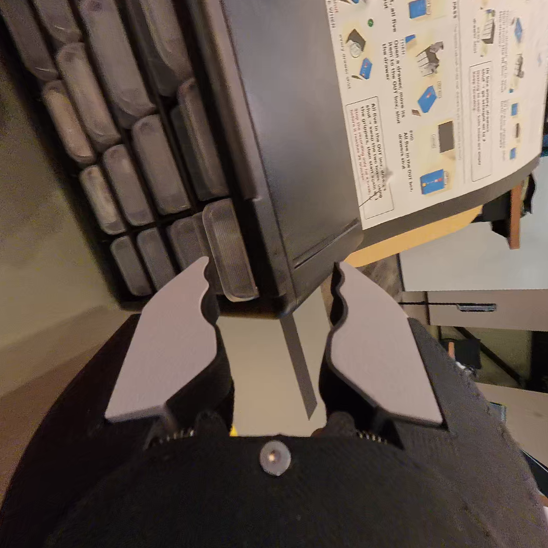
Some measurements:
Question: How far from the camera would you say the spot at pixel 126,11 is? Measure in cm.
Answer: 14.2 cm

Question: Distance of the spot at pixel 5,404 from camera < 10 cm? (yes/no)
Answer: no

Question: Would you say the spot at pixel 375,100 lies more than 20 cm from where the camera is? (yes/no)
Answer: yes

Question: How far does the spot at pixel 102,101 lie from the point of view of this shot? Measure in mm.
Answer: 175 mm

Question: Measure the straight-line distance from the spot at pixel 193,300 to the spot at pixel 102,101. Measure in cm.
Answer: 17.1 cm

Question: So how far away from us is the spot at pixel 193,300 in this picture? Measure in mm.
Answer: 95 mm

